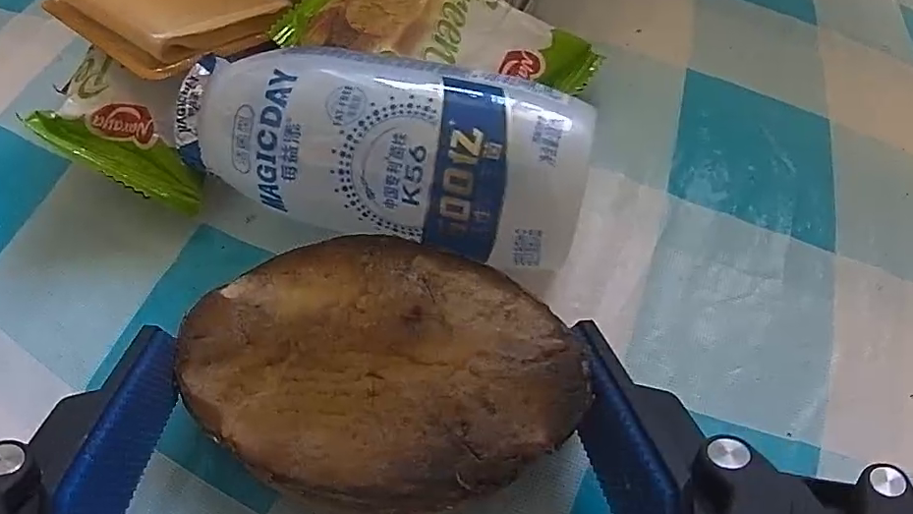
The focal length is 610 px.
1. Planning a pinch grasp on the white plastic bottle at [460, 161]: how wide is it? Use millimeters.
The white plastic bottle at [460, 161]: about 37 millimeters.
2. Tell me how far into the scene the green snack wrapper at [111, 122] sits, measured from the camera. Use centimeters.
15.2 centimeters from the camera.
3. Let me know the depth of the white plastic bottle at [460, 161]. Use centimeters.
Around 11.4 centimeters.
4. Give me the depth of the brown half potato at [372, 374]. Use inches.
The camera is 4.1 inches from the brown half potato at [372, 374].
